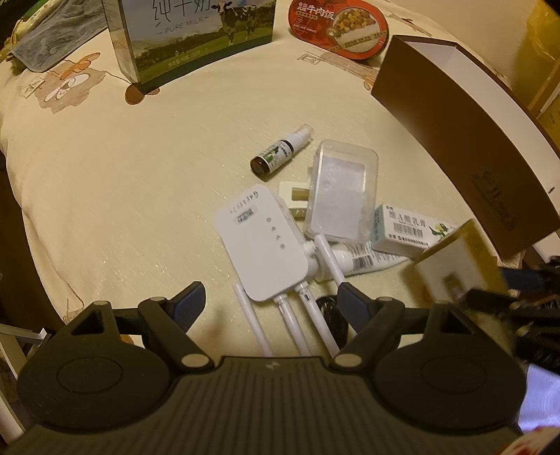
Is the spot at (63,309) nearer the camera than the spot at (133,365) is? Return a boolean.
false
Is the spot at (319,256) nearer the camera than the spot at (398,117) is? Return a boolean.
true
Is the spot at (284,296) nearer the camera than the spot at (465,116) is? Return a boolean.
true
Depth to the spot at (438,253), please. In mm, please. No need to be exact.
~181 mm
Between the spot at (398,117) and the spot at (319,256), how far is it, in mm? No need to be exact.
~283 mm
